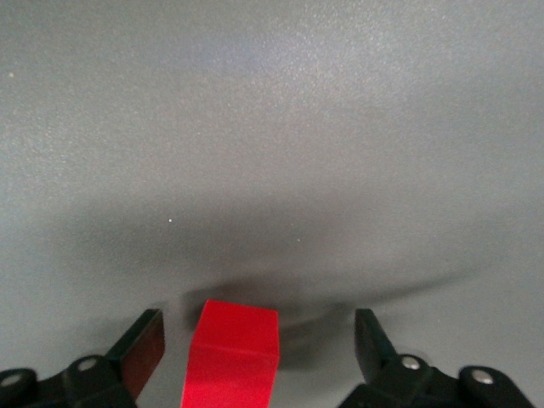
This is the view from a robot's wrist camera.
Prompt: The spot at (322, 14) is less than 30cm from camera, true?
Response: yes

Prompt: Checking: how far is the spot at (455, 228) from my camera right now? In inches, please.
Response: around 5.9in

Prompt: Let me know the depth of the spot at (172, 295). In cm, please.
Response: around 15.0cm

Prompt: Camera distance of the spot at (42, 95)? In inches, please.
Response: around 5.2in

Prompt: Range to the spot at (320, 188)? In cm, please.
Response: around 14.4cm

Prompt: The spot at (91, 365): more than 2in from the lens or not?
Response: yes

